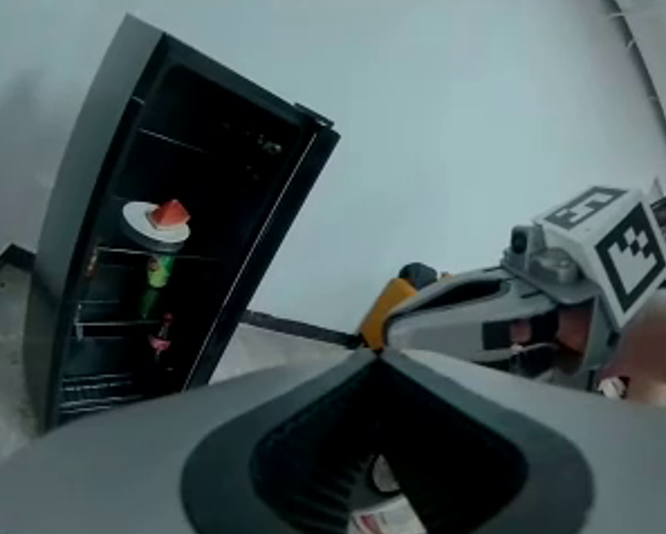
Less than 0.1 m from the camera: is that where pixel column 407, row 339 is?
Answer: No
How far does pixel column 602, row 378 sit from pixel column 211, row 431? Answer in meters. Round it.
Answer: 0.27
What's the z-distance of pixel column 541, row 281 from the camera? Answer in meters. Round it.
Answer: 0.20
Depth check: which is nearer the camera, pixel column 451, row 288 or pixel column 548, row 245?
Answer: pixel column 548, row 245
please estimate depth for pixel column 602, row 378
Answer in meters. Round it.
Answer: 0.21
Depth of pixel column 211, row 431 from the viewer? Answer in meters. Round it.
Answer: 0.07
How much distance lies between pixel column 407, row 339 and pixel column 451, row 288, point to point? Answer in meters. Round it.
Answer: 0.06
